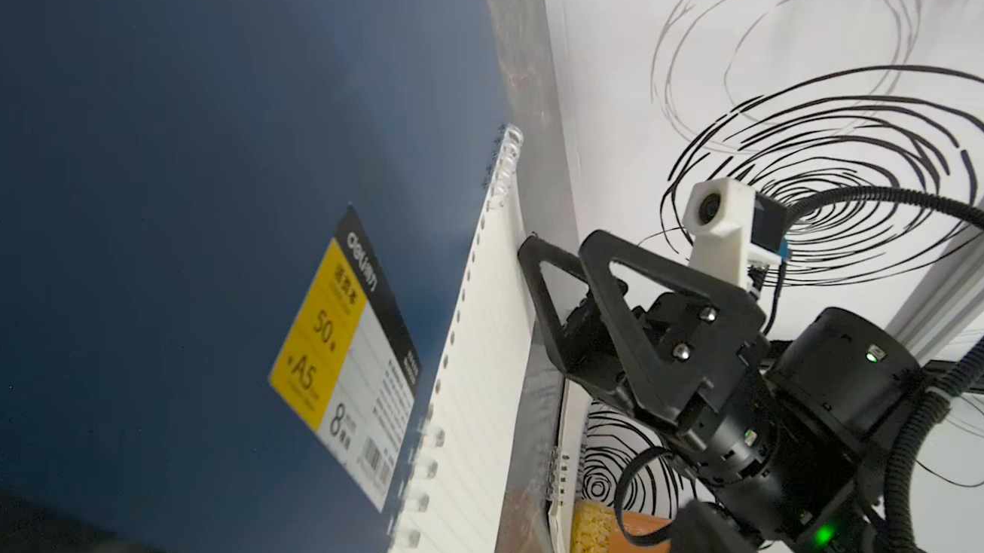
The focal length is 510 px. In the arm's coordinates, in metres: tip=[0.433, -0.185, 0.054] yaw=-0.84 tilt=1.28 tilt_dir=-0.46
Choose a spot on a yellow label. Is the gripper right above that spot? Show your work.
Yellow label: at (321, 335)
Going straight down, the gripper lands at: (274, 473)
Gap right in the picture ≈ 0.019 m
Gap up in the picture ≈ 0.024 m
Picture right, in the arm's axes = (cos(yaw), sin(yaw)) = (cos(-0.84), sin(-0.84)) = (0.667, -0.745)
Picture up, in the arm's axes = (-sin(yaw), cos(yaw)) = (0.745, 0.667)
Move = gap right × picture right + gap up × picture up = 0.019 × (0.667, -0.745) + 0.024 × (0.745, 0.667) = (0.031, 0.002) m
Goal = tip + move = (0.433, -0.185) + (0.031, 0.002) = (0.464, -0.183) m
Distance to move = √(0.031² + 0.002²) = 0.031 m
Lined up (within 0.02 m)? 0.031 ≥ 0.02, so no
